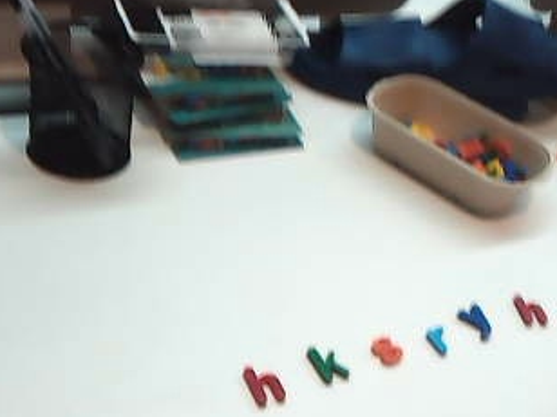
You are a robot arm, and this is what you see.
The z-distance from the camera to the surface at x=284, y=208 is 708 mm.
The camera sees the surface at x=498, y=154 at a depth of 800 mm.
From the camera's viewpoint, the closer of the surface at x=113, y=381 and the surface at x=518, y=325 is the surface at x=113, y=381.
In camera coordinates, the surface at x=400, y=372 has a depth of 580 mm.
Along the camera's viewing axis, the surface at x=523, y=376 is 600 mm out.
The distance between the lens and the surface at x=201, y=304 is 600 mm.
